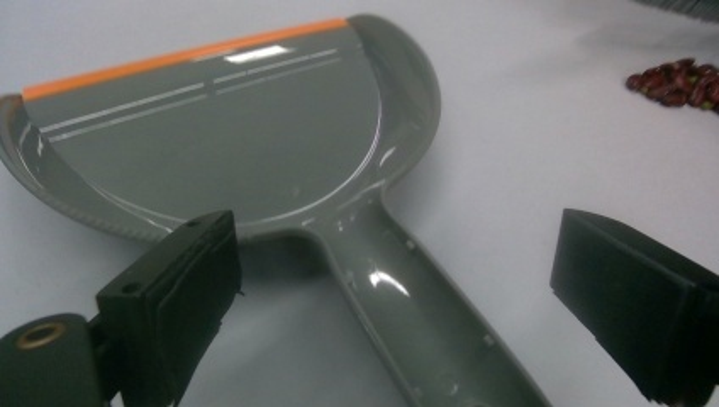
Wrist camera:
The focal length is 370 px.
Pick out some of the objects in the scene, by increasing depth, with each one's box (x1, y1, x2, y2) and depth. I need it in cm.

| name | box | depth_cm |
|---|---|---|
| gray plastic dustpan | [0, 17, 548, 407] | 18.3 |
| dark red bean | [660, 90, 688, 107] | 22.9 |
| dark red bean | [646, 83, 677, 100] | 23.1 |
| dark red bean | [687, 86, 705, 107] | 23.1 |
| dark red bean | [673, 73, 694, 93] | 23.1 |
| dark red bean | [641, 71, 666, 90] | 23.4 |
| dark red bean | [626, 75, 643, 92] | 23.6 |
| dark red bean | [658, 63, 680, 80] | 23.7 |

